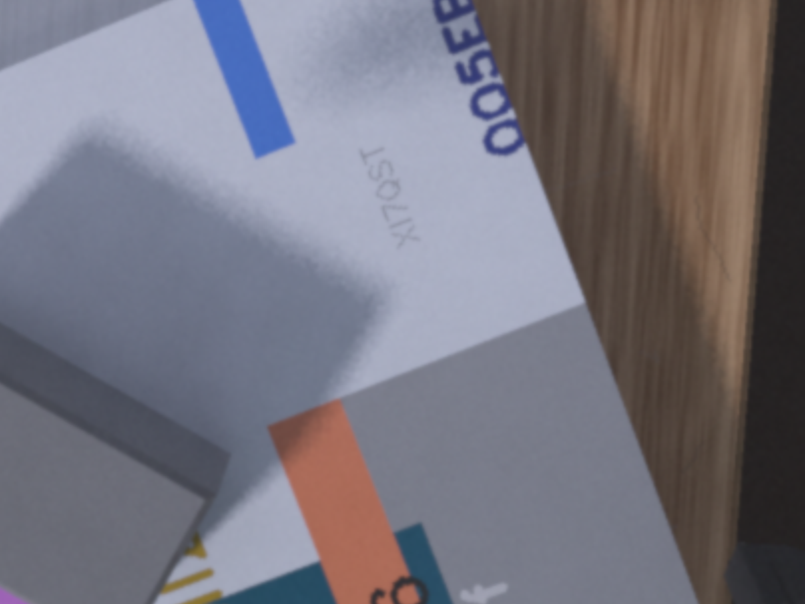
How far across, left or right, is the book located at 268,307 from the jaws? 0.2 centimetres left, roughly.
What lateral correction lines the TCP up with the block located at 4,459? 3.3 centimetres left, approximately.
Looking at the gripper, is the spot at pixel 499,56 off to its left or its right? That's right.
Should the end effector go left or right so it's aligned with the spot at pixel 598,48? Right, I think.
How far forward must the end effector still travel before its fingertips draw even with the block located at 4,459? Approx. 2.7 centimetres.
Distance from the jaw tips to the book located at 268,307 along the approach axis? 6.0 centimetres or so.
